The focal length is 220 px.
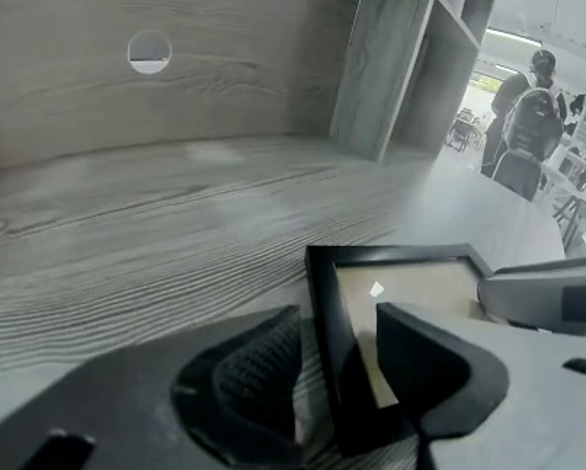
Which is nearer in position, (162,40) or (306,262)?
(306,262)

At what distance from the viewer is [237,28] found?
20.8cm

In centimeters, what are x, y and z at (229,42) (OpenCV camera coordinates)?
(-9.3, -23.7, 21.7)

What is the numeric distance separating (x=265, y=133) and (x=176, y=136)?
134mm

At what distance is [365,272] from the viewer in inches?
5.43

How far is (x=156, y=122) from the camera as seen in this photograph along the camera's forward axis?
0.245 m

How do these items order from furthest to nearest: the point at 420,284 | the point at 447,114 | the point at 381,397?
1. the point at 447,114
2. the point at 420,284
3. the point at 381,397

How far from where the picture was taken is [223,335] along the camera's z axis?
7.5 centimetres

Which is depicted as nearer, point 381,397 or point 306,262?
point 381,397

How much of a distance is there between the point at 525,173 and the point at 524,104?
0.469 m

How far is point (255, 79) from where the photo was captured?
0.267 m

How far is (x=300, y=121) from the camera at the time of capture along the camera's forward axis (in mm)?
348

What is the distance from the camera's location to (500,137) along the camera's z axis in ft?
3.303

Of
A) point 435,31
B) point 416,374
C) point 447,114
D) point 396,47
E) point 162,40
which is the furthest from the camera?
point 447,114

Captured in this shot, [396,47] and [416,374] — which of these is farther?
[396,47]

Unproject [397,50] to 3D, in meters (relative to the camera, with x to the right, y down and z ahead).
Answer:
(0.138, -0.258, 0.217)

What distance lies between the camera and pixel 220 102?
268 mm

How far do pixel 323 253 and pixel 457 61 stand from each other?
54.0 centimetres

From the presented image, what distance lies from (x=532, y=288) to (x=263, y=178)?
0.239 metres

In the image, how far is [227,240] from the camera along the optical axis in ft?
0.516

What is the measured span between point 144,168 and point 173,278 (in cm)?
15.3

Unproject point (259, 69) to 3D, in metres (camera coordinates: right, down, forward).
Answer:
(-0.056, -0.229, 0.259)

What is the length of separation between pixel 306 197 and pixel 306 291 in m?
0.106
